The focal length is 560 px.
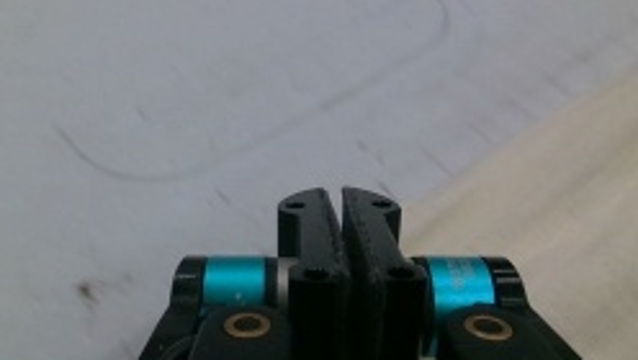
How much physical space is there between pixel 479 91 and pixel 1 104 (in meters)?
0.147

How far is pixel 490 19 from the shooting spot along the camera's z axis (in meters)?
0.211

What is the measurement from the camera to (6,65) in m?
0.168

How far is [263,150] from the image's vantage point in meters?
0.158

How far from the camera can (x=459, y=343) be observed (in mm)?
69

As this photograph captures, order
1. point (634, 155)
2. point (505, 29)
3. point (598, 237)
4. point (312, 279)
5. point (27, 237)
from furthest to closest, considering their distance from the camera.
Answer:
1. point (505, 29)
2. point (634, 155)
3. point (598, 237)
4. point (27, 237)
5. point (312, 279)

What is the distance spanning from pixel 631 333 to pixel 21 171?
0.521ft

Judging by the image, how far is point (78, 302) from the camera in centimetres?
12.3

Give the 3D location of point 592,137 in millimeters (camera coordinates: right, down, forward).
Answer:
(83, -13, 178)

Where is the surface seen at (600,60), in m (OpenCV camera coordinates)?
(0.097, -0.041, 0.203)

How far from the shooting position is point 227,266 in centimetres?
8.5

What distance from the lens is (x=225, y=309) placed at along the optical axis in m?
0.073

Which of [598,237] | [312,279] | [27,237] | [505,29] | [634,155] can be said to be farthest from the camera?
[505,29]

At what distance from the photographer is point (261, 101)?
0.559ft

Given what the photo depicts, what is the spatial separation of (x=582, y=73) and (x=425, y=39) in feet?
0.176

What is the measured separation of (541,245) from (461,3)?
0.347ft

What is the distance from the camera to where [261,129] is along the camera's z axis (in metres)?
0.163

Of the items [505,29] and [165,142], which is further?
[505,29]

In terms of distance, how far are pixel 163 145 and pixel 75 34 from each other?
0.058 m

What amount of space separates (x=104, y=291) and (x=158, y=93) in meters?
0.067

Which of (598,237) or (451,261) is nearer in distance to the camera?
(451,261)

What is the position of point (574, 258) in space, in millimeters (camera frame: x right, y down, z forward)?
(66, 20, 148)

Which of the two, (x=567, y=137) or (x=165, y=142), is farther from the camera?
(x=567, y=137)
